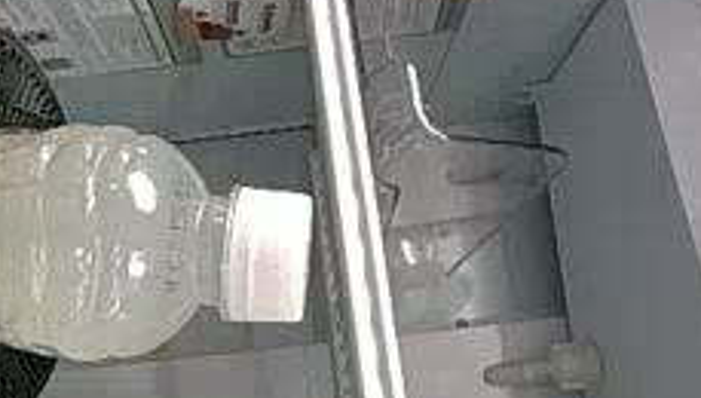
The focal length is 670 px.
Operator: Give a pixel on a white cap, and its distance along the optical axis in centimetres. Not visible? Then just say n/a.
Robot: x=267, y=255, 14.2 centimeters
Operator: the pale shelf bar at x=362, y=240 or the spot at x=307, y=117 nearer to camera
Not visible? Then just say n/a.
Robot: The pale shelf bar at x=362, y=240
